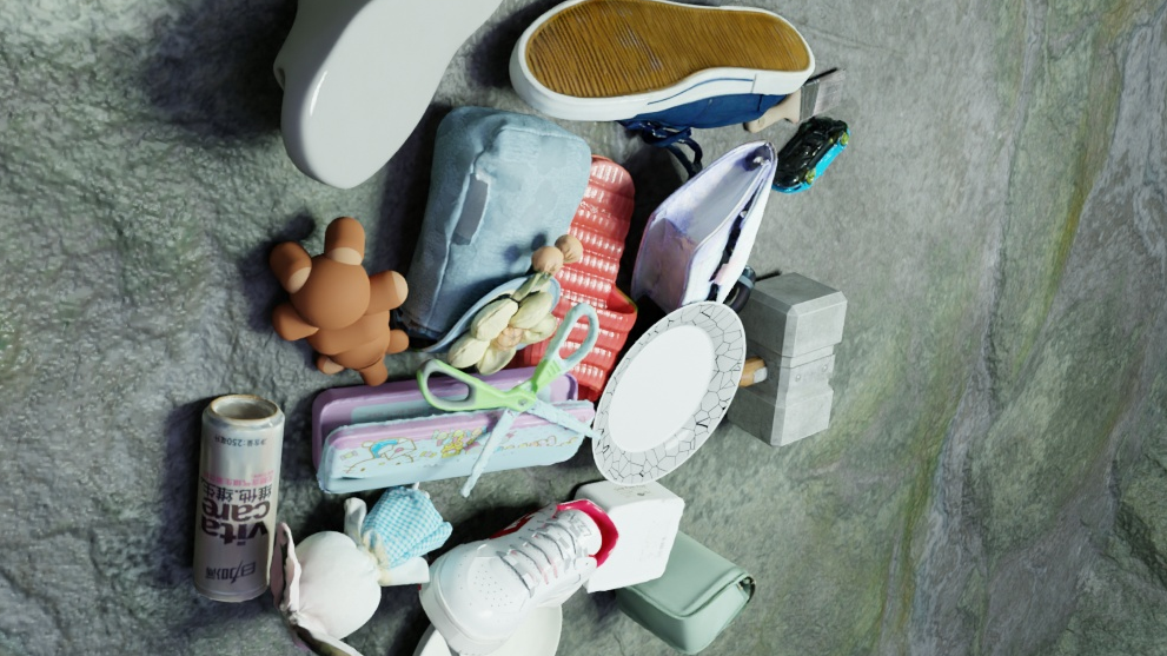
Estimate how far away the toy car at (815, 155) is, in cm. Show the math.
Edge pixels: (839, 120), (776, 191)
Real span across the view ≈ 9.5 cm
Apparent span = sqrt((839 - 776)^2 + (191 - 120)^2) = 95 px
Focal length ≈ 1080 px
Depth = focal length * real span / apparent span = 1080 * 9.5 / 95 = 108.0 cm
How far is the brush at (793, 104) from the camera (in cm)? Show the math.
Edge pixels: (749, 132), (844, 69)
Real span across the view ≈ 11.2 cm
Apparent span = sqrt((844 - 749)^2 + (132 - 69)^2) = 114 px
Depth = focal length * real span / apparent span = 1080 * 11.2 / 114 = 106.1 cm
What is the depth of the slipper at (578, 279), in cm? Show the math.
Edge pixels: (612, 160), (531, 367)
Real span across the view ≈ 18.4 cm
Apparent span = sqrt((612 - 531)^2 + (367 - 160)^2) = 222 px
Depth = focal length * real span / apparent span = 1080 * 18.4 / 222 = 89.5 cm
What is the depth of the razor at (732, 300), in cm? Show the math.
Edge pixels: (636, 321), (754, 286)
Real span across the view ≈ 11.8 cm
Apparent span = sqrt((754 - 636)^2 + (321 - 286)^2) = 123 px
Depth = focal length * real span / apparent span = 1080 * 11.8 / 123 = 103.6 cm
